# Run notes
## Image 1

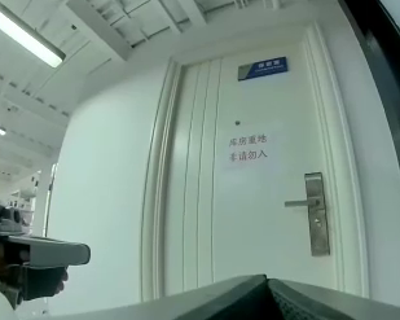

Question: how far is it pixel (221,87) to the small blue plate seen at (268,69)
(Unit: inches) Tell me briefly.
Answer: roughly 11.4 in

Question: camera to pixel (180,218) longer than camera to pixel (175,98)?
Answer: No

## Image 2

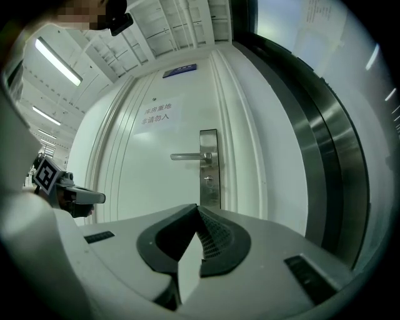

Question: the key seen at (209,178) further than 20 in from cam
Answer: No

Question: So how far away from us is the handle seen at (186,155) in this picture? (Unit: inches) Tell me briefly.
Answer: 11.5 in.

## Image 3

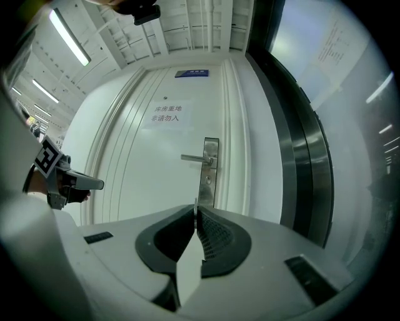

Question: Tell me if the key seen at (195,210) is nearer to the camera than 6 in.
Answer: Yes

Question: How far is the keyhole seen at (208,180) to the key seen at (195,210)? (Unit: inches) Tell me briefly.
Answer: Around 12.4 in, point to point.

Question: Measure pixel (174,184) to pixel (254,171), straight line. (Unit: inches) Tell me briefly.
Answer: 14.3 in

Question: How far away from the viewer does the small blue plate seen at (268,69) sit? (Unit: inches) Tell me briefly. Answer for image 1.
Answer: Roughly 40.4 in from the viewpoint.

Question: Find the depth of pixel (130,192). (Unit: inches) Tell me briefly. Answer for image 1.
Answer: The depth is 46.7 in.

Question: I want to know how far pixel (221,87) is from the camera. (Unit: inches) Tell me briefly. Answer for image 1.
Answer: Its depth is about 45.4 in.

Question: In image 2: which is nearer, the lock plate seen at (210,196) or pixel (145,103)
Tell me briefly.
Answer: It looks like the lock plate seen at (210,196) is nearer.

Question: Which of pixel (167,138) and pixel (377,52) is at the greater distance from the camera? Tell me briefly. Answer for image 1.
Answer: Pixel (167,138) is farther.

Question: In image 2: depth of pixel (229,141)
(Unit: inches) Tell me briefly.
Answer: It's about 12.4 in away.

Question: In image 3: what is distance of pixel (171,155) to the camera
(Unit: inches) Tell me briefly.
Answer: Estimated at 18.1 in.

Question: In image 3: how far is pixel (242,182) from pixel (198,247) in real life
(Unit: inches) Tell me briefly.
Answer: Straight line: 13.4 in.

